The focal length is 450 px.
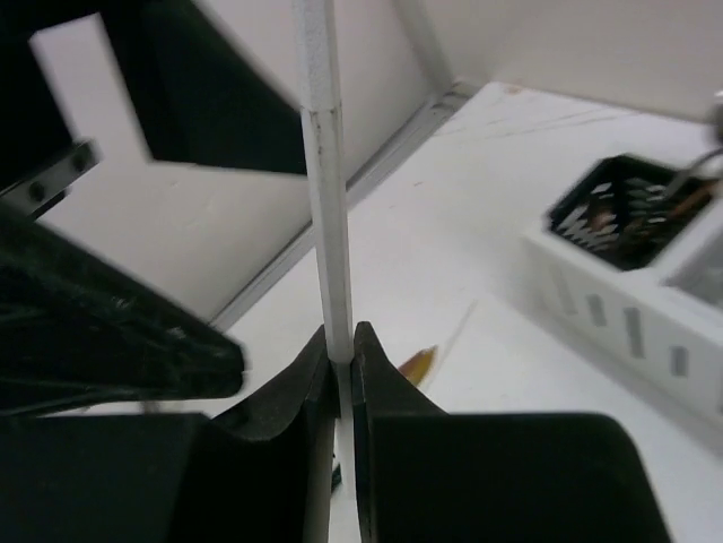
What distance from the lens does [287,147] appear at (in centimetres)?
15.6

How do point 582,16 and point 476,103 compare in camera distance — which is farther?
point 476,103

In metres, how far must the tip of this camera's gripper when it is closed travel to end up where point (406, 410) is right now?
0.074

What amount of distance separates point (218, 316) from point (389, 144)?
0.414 m

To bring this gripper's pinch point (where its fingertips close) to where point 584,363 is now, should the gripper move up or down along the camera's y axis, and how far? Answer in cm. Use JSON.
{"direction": "down", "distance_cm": 5.8}

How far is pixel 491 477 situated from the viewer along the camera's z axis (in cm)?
3.1

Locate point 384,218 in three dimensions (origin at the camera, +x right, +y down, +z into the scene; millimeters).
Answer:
(30, -79, 632)

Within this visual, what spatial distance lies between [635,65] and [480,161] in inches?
7.81

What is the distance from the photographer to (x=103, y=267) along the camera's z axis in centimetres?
7.8

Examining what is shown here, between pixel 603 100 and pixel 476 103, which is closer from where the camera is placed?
pixel 603 100

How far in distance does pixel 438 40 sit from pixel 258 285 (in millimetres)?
492

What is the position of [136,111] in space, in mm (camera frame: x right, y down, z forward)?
(-82, -59, 159)

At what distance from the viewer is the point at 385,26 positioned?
2.346 ft

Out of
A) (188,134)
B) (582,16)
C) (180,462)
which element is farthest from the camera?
(582,16)

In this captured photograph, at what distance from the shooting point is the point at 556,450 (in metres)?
0.032

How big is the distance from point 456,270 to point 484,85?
1.186 ft

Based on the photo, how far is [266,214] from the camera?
0.759 meters

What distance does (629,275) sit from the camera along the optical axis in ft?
0.913

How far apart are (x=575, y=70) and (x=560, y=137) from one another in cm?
8.2

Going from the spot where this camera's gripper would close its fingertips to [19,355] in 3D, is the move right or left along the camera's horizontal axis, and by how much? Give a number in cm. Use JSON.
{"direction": "left", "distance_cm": 6.2}

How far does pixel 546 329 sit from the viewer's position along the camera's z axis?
422 mm

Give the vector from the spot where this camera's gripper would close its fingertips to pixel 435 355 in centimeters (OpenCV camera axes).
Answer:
(8.0, 6.5, 31.6)

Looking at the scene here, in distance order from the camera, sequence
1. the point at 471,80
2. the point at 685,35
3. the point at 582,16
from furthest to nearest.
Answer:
the point at 471,80 → the point at 582,16 → the point at 685,35

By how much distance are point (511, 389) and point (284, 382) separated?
0.358 meters

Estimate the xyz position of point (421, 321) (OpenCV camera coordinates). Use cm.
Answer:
(6.5, 5.2, 49.9)

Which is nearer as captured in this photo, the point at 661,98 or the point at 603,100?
the point at 661,98

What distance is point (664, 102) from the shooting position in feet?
1.584
